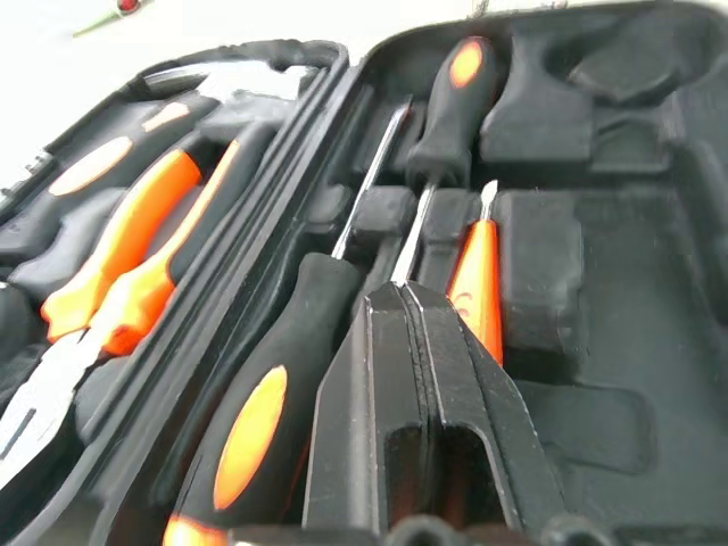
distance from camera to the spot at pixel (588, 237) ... 5 inches.
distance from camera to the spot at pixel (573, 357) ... 4 inches.
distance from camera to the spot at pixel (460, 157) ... 6 inches.
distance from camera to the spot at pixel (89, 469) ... 4 inches.
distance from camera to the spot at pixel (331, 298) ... 5 inches.
